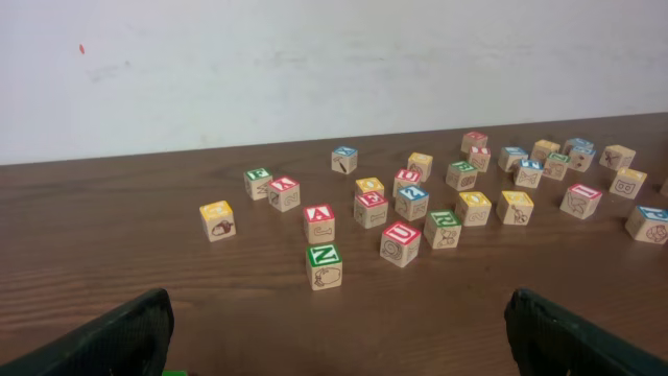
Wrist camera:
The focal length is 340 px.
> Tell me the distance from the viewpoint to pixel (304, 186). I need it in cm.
47.9 centimetres
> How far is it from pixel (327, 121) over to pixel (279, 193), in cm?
24.8 centimetres
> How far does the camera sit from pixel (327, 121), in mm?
618 millimetres
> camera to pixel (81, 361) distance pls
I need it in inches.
2.6 inches
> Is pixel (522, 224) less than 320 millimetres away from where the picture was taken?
no
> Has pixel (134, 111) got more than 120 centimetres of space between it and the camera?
no
